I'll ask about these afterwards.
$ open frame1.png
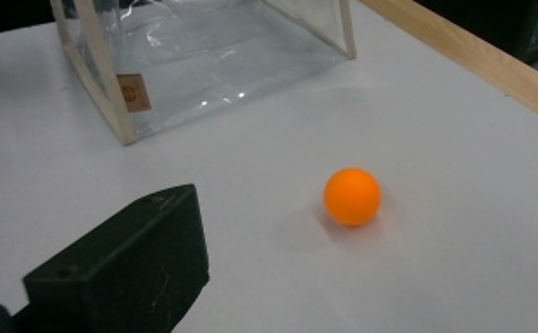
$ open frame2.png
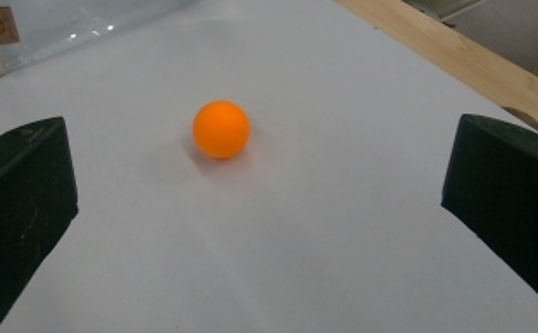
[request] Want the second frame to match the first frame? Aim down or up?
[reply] up
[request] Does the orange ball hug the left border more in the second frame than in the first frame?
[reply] yes
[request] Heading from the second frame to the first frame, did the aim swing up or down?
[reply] up
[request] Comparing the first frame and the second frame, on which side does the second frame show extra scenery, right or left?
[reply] right
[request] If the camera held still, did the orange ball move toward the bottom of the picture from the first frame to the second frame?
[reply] no
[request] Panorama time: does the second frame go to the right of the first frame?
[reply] yes
